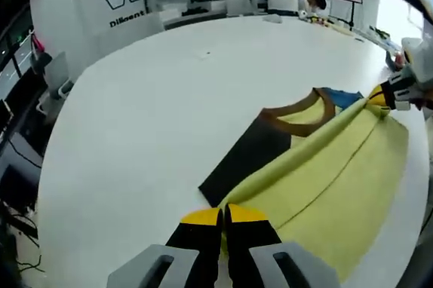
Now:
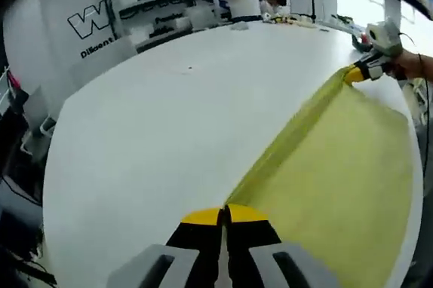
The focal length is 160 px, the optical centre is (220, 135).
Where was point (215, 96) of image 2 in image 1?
[227, 89]
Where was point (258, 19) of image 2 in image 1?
[294, 15]
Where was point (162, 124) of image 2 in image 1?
[166, 110]
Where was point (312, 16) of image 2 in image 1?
[350, 23]
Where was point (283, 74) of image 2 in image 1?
[305, 78]
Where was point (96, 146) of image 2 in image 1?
[101, 121]
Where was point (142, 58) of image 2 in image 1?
[167, 36]
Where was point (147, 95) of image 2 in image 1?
[161, 76]
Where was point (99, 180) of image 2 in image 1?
[96, 156]
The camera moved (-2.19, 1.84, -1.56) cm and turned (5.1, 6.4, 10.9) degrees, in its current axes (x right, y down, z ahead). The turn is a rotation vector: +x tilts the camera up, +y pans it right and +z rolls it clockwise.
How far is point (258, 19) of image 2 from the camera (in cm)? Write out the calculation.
In image 1: (294, 15)
Lens distortion: too large to triangulate
Estimated depth: about 124.7 cm
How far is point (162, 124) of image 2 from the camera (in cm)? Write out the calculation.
In image 1: (166, 110)
Lens distortion: small
With the camera's turn undone = (166, 110) rotated by (-5.1, -6.4, -10.9) degrees = (143, 136)
Shift in x = 143 - 162 = -19 px
Pixels from centre = 143 - 220 = -77 px
Depth = (focal length * move right - pixels from centre * move ahead) / shift = (160 * (-2.19) - (-77) * (-1.56)) / (-19) = (-350.4 - 120.12) / (-19) = -470.52 / (-19) = 24.8 cm
